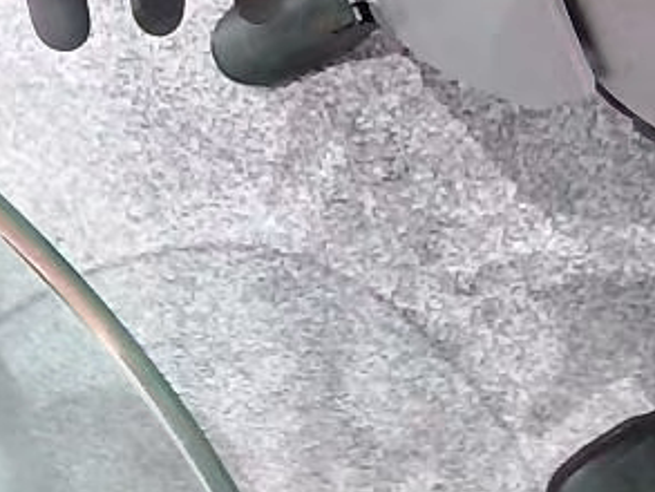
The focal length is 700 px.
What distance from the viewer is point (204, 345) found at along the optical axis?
1.896 feet

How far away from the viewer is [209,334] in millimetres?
576

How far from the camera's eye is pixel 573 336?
588mm

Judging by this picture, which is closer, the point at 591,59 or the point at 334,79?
the point at 591,59

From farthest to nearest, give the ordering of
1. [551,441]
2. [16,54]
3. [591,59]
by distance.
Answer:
[551,441], [16,54], [591,59]

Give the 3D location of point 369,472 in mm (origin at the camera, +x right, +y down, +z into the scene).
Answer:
(30, 181, 610)

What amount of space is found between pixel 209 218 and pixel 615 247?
301 mm

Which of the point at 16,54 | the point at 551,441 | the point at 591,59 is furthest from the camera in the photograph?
the point at 551,441

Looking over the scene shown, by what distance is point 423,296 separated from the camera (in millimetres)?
574

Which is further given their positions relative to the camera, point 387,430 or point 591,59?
point 387,430

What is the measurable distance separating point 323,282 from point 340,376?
0.08 meters

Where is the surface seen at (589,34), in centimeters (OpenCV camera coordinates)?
(6.0, -5.0, 17.6)

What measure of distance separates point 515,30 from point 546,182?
359 mm

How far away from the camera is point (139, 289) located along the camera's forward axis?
565mm

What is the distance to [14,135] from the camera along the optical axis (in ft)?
1.74

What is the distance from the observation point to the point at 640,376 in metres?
0.60

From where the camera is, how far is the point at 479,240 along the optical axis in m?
0.57

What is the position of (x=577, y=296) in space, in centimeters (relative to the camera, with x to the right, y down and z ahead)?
(18.1, 3.5, 58.1)

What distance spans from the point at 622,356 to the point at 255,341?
0.27 metres

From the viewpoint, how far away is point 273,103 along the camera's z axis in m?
0.53

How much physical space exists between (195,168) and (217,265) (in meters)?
0.08

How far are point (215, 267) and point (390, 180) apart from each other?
15.2cm

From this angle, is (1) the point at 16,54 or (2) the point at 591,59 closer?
(2) the point at 591,59
